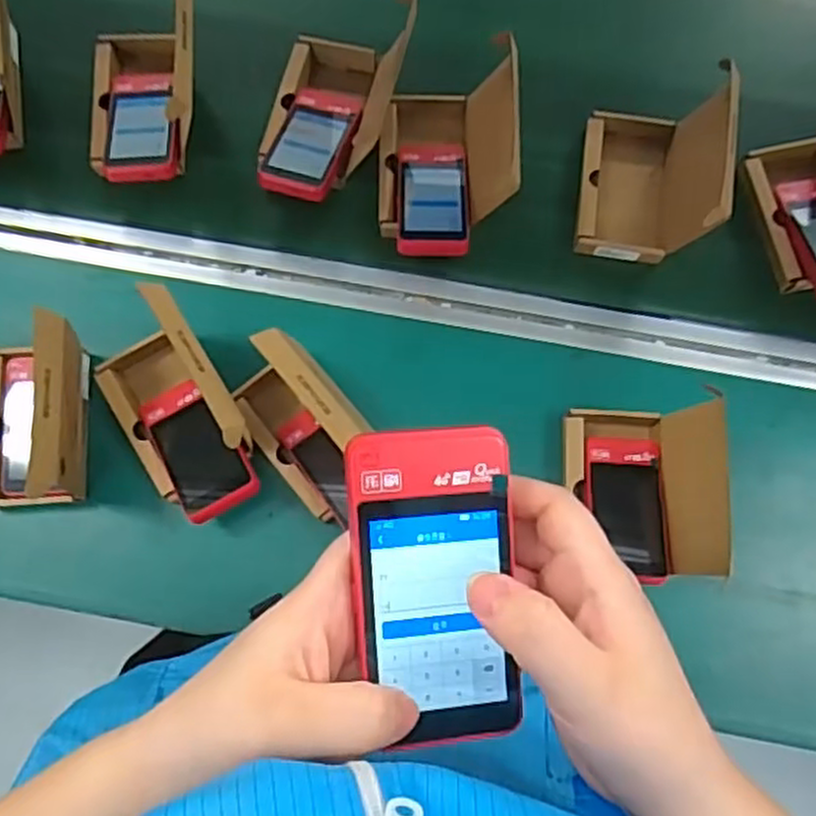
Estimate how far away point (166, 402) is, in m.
0.57
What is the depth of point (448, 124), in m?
0.64
